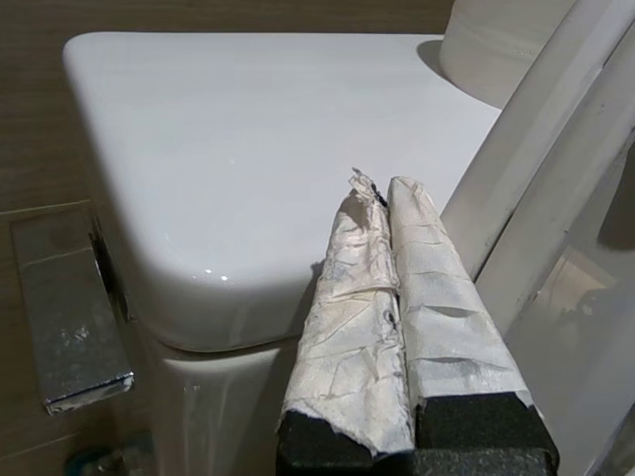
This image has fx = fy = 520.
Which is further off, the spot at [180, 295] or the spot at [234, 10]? The spot at [234, 10]
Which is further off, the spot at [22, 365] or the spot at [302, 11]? The spot at [22, 365]
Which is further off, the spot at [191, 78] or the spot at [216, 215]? The spot at [191, 78]
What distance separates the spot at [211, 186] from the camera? 145 mm
